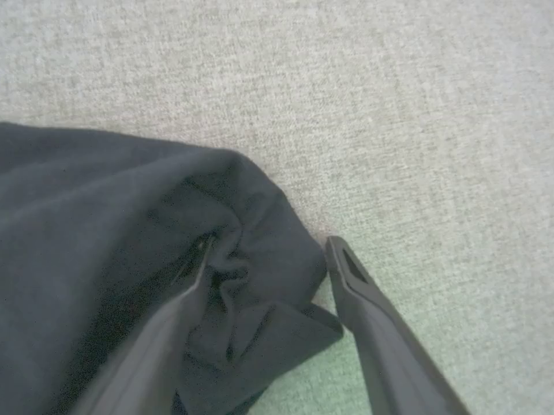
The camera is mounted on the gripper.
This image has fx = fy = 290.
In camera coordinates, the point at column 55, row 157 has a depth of 8.6 centimeters.
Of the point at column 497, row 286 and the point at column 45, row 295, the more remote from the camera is the point at column 497, row 286.
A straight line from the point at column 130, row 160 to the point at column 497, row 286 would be 14.5 centimeters long.
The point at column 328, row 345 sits 9.6 centimeters from the camera.
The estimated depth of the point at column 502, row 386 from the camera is 11.0 centimeters.
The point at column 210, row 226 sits 9.5 centimeters from the camera.
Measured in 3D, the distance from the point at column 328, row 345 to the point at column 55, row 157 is 10.7 centimeters.
